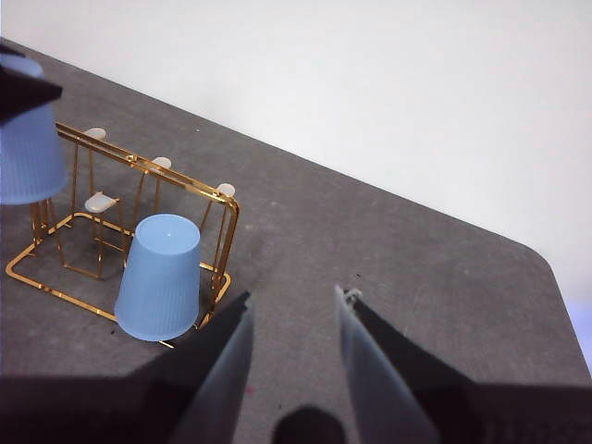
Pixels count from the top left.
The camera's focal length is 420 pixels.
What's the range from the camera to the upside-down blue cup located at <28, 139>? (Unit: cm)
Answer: Approx. 25.4 centimeters
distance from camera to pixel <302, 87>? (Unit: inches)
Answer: Approx. 30.7 inches
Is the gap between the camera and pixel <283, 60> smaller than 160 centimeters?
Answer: Yes
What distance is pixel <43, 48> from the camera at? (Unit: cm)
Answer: Approx. 85.0 centimeters
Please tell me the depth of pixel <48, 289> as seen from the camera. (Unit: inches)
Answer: Approx. 18.0 inches
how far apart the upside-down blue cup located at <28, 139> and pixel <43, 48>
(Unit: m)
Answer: Approx. 0.760 meters
